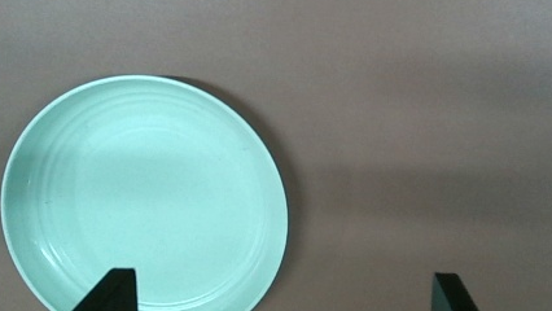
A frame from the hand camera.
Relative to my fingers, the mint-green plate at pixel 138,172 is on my left.
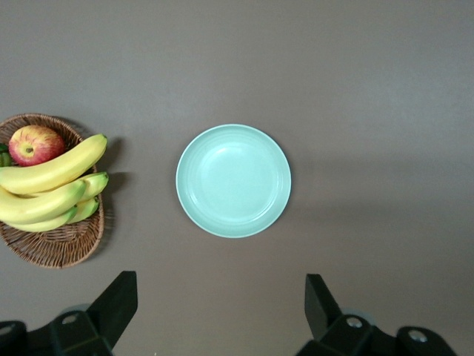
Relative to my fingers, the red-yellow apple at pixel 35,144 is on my left.
